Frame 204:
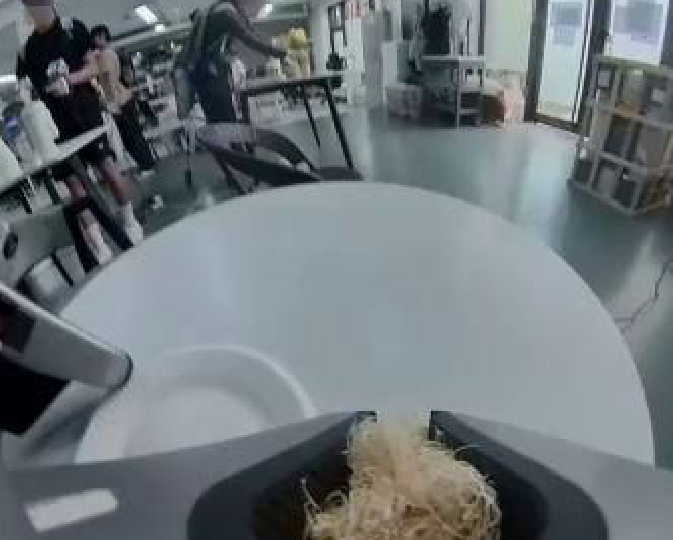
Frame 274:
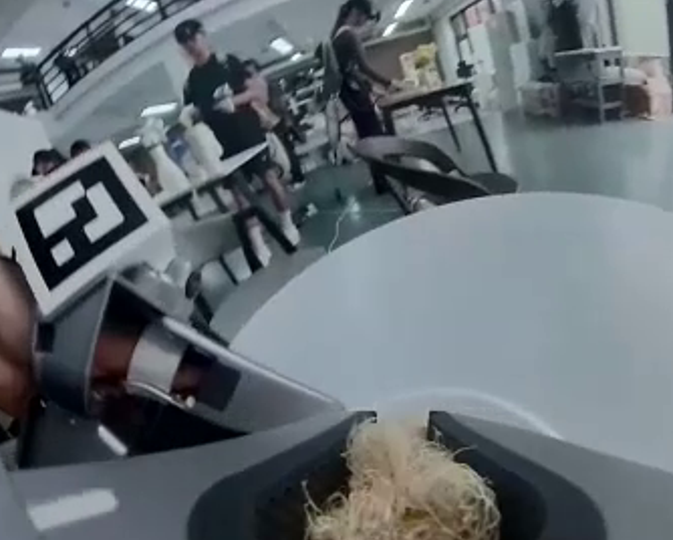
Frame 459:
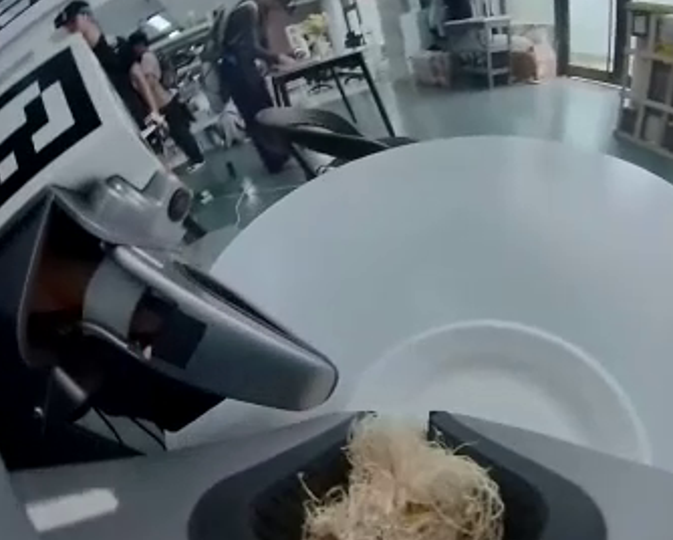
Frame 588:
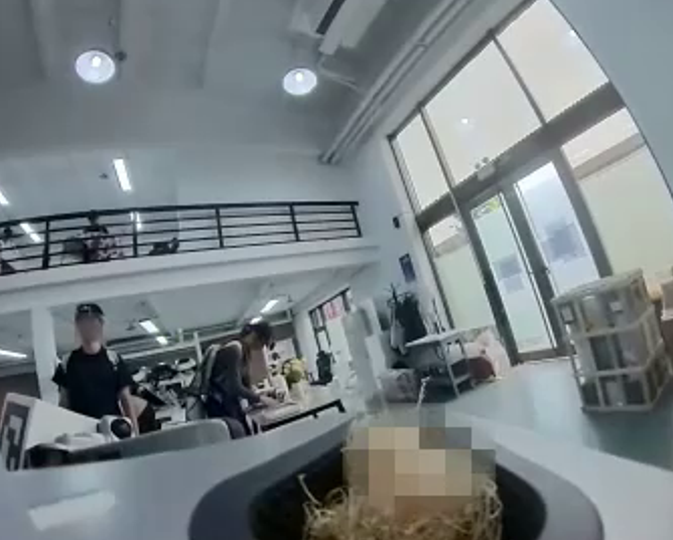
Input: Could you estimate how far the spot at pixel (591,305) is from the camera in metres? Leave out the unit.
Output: 1.62
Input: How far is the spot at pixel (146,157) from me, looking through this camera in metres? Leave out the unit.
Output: 4.84
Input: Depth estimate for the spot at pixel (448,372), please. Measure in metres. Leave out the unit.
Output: 3.56
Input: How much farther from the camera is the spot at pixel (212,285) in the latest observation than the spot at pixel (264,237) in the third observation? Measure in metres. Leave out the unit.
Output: 4.31
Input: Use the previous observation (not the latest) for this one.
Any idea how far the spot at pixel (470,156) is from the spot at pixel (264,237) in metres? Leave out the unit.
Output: 0.26
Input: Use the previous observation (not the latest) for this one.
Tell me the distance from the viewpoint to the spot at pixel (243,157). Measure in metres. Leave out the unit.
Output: 3.26
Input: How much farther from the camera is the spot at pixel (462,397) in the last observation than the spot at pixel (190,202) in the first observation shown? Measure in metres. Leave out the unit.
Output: 0.77
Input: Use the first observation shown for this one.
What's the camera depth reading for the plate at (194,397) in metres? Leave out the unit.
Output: 0.21
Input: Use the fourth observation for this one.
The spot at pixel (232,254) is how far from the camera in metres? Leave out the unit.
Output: 4.66
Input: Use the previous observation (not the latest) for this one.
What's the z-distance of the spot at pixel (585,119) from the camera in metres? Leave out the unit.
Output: 1.76
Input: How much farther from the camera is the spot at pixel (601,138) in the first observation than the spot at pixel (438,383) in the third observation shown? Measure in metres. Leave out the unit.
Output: 1.21
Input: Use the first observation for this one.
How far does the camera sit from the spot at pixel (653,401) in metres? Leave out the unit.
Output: 0.59
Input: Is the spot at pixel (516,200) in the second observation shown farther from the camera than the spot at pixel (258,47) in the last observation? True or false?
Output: false
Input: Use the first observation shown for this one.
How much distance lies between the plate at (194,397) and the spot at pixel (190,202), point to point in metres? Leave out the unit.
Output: 2.63
